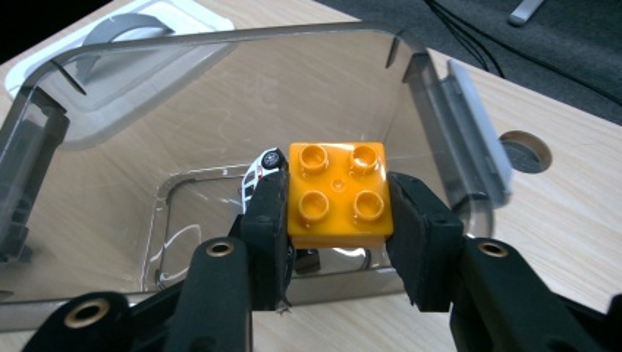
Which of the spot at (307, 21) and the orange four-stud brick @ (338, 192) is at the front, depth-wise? The orange four-stud brick @ (338, 192).
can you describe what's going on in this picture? a black two-fingered gripper is holding an orange toy brick with four studs above a see-through plastic container. the container sits on a light wood-look table, and there's a small toy-like white thing inside it, partly hidden by the gripper. a dark floor with some black cables shows in the top right.
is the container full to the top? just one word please no
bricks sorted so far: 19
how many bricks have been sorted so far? 19 bricks have been sorted so far.
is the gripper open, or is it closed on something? closed on a toy brick
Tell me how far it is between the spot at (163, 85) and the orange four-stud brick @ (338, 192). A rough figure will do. 180 mm.
